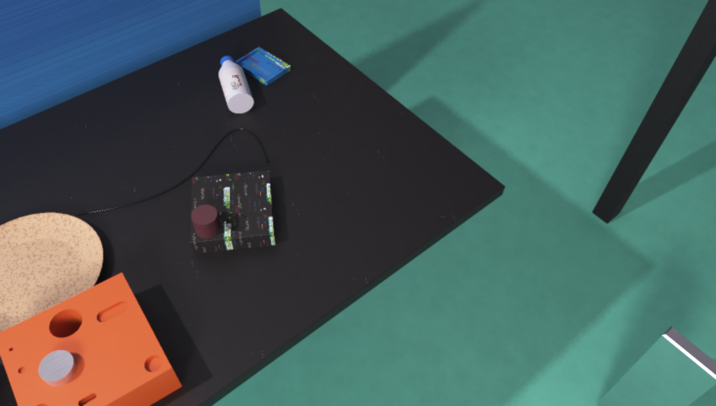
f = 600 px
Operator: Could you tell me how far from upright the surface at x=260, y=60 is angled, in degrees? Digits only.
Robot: 90
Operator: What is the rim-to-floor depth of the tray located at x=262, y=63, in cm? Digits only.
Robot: 0.8
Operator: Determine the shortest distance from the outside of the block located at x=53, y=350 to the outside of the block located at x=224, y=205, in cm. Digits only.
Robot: 12.1
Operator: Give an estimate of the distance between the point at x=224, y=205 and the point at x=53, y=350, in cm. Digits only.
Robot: 36.1
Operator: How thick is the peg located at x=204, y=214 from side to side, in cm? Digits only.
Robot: 4.4
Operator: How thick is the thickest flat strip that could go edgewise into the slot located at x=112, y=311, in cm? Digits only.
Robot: 2.1
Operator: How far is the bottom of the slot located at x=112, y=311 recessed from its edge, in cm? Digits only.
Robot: 0.7
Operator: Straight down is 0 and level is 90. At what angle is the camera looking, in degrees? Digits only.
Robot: 38
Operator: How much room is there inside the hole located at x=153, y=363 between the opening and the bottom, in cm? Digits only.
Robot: 0.8
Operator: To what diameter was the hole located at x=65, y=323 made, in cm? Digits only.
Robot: 4.7
